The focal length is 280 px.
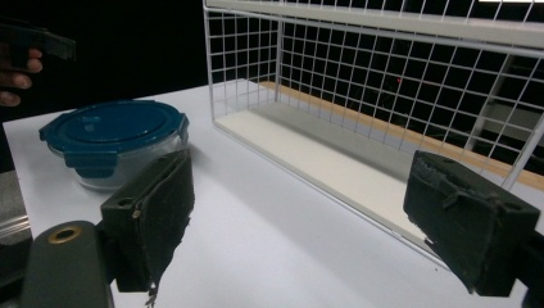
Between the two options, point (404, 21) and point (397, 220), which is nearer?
point (404, 21)

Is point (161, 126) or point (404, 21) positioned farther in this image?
point (161, 126)

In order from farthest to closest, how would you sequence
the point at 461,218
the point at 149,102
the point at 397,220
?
the point at 149,102 > the point at 397,220 > the point at 461,218

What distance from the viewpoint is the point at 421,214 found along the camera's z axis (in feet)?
0.29

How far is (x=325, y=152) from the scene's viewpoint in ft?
1.33

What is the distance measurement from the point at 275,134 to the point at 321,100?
18.6 cm

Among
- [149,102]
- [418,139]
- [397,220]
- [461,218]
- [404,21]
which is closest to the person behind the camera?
[461,218]

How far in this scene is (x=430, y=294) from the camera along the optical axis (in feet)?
0.77

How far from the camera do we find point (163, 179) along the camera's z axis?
76mm

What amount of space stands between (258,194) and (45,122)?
0.41 m

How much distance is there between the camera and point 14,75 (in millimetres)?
347

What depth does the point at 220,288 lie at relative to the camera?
0.23 meters

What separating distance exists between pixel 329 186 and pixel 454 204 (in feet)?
0.88

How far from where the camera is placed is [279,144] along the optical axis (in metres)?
0.42

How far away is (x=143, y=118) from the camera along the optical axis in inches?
13.48

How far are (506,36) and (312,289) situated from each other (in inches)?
9.03

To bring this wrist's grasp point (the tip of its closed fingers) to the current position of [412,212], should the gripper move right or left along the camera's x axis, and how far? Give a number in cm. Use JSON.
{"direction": "right", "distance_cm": 3.8}

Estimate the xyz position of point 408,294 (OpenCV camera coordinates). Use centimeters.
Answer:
(11.6, 11.9, 23.4)

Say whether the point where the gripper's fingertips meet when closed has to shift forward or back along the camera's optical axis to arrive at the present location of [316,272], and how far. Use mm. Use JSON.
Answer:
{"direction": "forward", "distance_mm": 136}

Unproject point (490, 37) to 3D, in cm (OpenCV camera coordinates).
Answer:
(14.5, -7.6, 18.3)

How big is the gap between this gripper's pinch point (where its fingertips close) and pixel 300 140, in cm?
32.5

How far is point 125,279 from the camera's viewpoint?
6.8 cm

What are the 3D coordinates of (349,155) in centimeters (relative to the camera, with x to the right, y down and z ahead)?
(11.2, 0.3, 40.0)

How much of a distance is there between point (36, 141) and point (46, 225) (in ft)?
0.69

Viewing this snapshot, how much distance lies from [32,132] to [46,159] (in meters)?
0.11

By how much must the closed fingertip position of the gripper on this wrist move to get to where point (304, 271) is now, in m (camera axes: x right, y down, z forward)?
(0.021, 0.099, 0.137)
